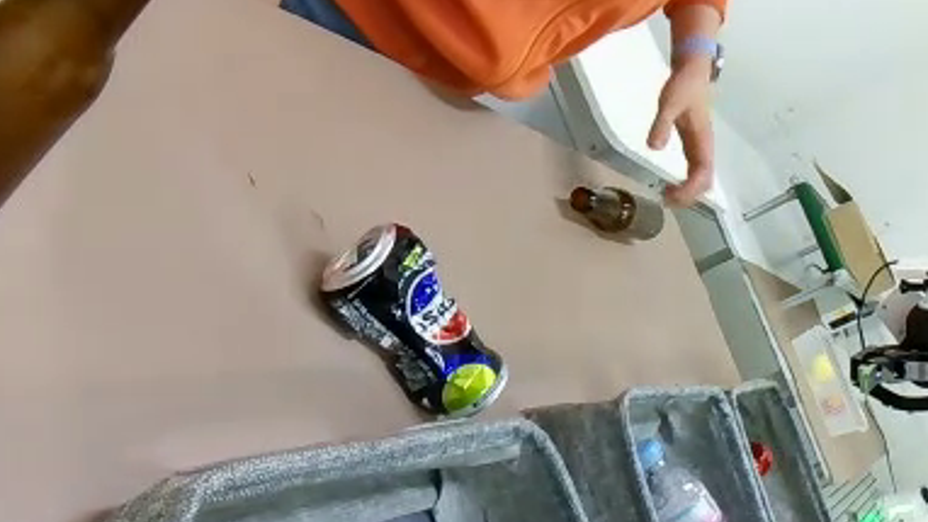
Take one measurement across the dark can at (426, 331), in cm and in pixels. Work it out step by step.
Actual span ≈ 13.2 cm
Endpoints: (348, 250), (493, 400)
Span in pixels = sqrt((493 - 348)^2 + (400 - 250)^2) = 209 px
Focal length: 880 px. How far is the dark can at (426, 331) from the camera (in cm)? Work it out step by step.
Depth = focal length * actual span / span in pixels = 880 * 13.2 / 209 = 55.6 cm
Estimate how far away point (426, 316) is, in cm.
53.2
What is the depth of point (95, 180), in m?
0.386
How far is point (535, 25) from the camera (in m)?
0.733
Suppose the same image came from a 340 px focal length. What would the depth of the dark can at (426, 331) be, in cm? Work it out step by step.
Depth = focal length * actual span / span in pixels = 340 * 13.2 / 209 = 21.5 cm
